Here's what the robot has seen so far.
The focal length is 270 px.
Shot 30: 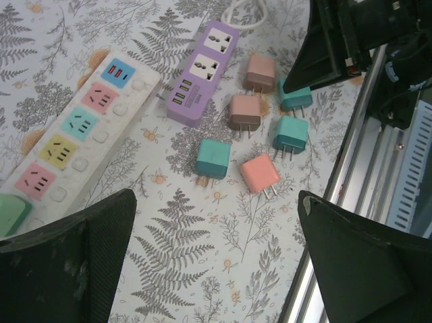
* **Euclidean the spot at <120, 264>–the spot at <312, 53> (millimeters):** 321
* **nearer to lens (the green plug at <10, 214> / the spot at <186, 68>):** green plug at <10, 214>
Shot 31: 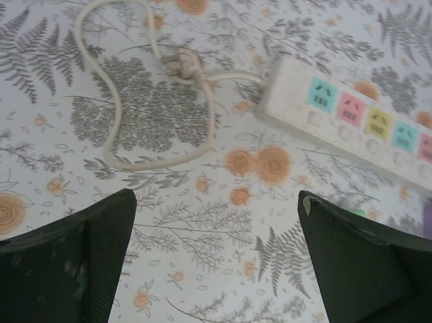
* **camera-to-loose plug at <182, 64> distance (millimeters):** 274
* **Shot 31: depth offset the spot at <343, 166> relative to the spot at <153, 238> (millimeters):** 65
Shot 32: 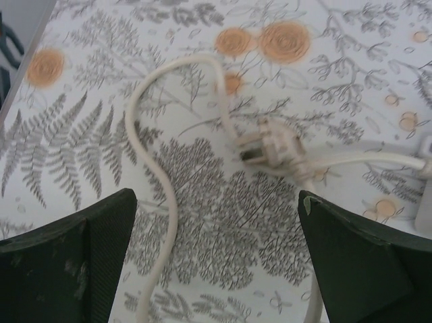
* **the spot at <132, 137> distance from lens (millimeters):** 201
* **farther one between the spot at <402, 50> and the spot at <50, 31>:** spot at <50, 31>
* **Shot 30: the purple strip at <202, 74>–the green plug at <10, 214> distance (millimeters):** 278
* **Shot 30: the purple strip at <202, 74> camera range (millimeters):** 364
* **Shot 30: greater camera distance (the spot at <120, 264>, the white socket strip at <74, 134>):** white socket strip at <74, 134>
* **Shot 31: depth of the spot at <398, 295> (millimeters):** 65
